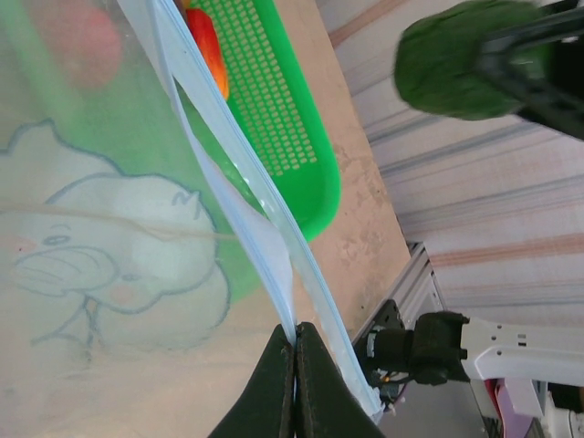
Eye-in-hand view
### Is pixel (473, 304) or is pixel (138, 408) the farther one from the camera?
Pixel (473, 304).

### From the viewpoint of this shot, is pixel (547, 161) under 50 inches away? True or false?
True.

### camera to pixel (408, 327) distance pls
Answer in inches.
25.8 inches.

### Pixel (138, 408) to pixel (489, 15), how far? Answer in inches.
13.8 inches.

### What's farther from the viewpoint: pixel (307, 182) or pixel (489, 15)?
Pixel (307, 182).

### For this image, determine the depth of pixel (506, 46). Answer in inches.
5.9 inches.

